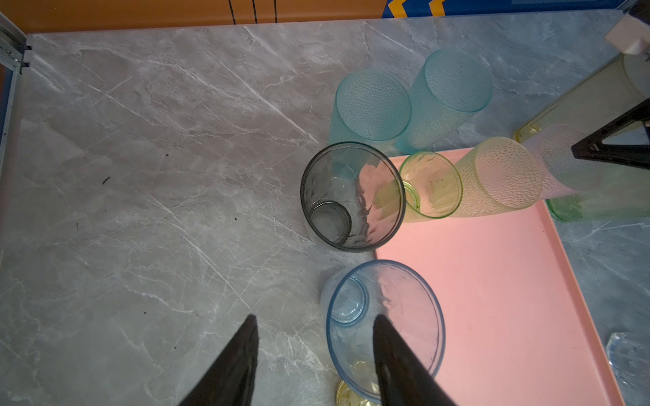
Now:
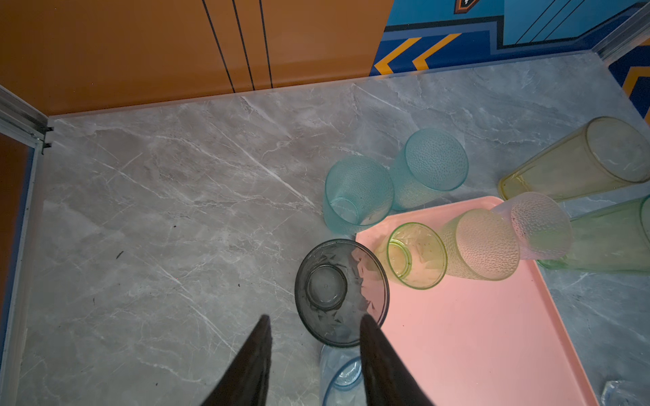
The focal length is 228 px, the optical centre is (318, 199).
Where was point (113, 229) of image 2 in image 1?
[99, 153]
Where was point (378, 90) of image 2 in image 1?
[391, 31]
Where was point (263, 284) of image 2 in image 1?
[262, 219]
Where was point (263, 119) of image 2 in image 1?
[265, 51]
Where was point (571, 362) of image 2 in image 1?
[578, 312]
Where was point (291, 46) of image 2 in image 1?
out of view
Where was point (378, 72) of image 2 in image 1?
[391, 14]
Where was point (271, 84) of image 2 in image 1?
[276, 18]
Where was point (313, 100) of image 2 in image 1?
[321, 36]
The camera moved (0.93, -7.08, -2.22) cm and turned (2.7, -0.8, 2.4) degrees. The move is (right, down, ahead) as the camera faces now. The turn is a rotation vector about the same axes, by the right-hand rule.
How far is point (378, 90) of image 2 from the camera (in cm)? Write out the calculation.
Same point in image 1: (391, 31)
Lens distortion: small, but non-square pixels can throw off triangulation
Depth by eye ≈ 44.1 cm
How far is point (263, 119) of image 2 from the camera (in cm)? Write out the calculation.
Same point in image 1: (265, 51)
Lens distortion: small, but non-square pixels can throw off triangulation
Depth by eye ≈ 40.3 cm
